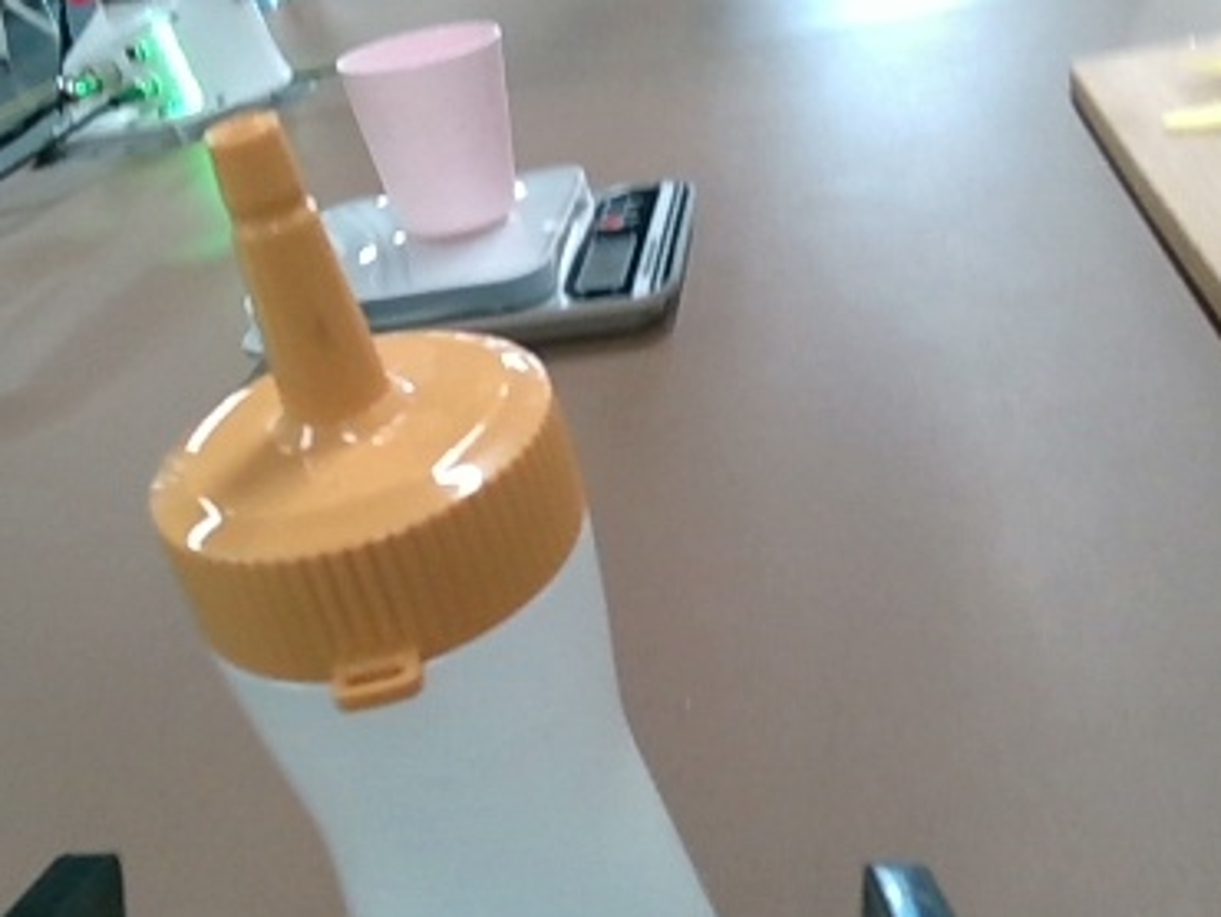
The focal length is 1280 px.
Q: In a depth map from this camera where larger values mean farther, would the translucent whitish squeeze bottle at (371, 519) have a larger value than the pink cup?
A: No.
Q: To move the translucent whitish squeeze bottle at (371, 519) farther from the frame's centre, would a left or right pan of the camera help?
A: Right.
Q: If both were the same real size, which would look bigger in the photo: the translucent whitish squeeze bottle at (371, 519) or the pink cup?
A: The translucent whitish squeeze bottle.
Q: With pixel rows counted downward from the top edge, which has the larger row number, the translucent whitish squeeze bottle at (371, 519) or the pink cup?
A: The translucent whitish squeeze bottle.
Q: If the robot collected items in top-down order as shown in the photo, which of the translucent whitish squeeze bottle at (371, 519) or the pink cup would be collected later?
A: The translucent whitish squeeze bottle.
